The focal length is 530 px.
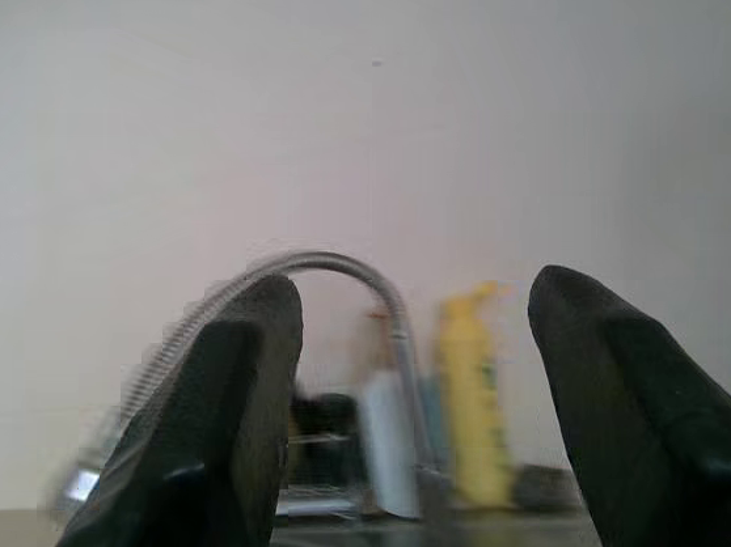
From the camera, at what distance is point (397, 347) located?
1.594 feet

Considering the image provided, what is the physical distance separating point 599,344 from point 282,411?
4.7 centimetres

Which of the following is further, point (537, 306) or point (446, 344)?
point (446, 344)

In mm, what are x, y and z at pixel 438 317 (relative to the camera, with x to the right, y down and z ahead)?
(70, 42, 518)

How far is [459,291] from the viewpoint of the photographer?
0.514 m

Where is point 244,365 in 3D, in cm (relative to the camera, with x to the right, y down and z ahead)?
(-1.5, 1.2, 6.8)

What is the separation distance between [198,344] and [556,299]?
59 millimetres

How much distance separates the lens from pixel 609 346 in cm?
7.0

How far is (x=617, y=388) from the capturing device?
6.7 centimetres

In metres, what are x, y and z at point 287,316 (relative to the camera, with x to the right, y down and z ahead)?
(-0.013, 0.007, 0.090)

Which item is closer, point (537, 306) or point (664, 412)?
point (664, 412)

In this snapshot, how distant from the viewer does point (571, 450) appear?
0.084 m

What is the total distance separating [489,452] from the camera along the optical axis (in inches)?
18.39

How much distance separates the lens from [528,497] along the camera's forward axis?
0.463 m

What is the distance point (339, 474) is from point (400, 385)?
0.104m

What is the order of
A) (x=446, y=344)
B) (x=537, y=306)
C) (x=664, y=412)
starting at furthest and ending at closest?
(x=446, y=344) > (x=537, y=306) > (x=664, y=412)

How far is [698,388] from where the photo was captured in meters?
0.062

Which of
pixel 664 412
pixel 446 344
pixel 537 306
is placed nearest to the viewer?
pixel 664 412

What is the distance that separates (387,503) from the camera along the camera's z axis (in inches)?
19.15

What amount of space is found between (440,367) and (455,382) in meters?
0.021

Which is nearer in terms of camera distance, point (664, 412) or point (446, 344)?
point (664, 412)

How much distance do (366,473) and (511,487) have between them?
13.0cm

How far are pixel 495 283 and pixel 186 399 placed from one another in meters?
0.465
